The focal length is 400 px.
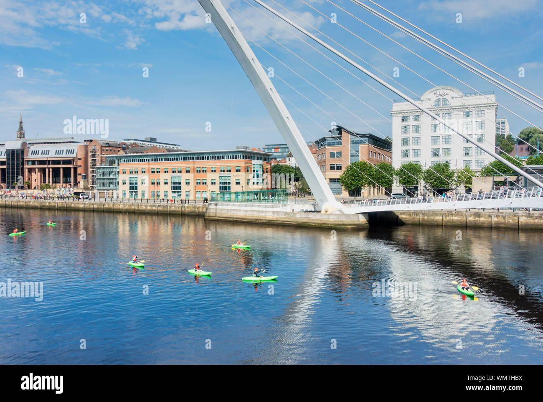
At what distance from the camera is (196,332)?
1869cm

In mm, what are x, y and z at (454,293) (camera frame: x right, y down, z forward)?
(11228, 5685, 24844)

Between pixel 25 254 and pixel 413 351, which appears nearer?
pixel 413 351

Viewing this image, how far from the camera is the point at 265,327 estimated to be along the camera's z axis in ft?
63.2

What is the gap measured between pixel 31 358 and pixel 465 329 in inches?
751

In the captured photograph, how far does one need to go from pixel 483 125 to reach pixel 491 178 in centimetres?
1639

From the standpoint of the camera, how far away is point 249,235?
1959 inches

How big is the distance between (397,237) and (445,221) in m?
14.3

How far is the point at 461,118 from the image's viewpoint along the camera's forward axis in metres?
78.9

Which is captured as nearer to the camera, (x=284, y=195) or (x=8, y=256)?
(x=8, y=256)

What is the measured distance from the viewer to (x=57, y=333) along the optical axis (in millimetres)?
18672

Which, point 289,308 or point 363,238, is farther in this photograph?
point 363,238

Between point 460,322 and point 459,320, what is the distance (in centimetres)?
23

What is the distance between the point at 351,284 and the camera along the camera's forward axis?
88.2 ft

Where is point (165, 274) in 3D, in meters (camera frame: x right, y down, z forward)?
(-7.73, 5.35, 29.50)

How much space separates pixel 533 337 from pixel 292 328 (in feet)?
35.8

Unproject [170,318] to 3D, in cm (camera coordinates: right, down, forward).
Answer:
(-513, 596, 2048)

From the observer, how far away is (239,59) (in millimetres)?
50281

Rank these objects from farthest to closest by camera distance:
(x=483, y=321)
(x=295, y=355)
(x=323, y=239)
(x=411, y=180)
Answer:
1. (x=411, y=180)
2. (x=323, y=239)
3. (x=483, y=321)
4. (x=295, y=355)

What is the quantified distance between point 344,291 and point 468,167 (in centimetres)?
5922

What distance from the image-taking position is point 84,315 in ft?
68.7

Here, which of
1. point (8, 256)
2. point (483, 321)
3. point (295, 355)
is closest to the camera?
point (295, 355)

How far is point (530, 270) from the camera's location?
99.6 feet
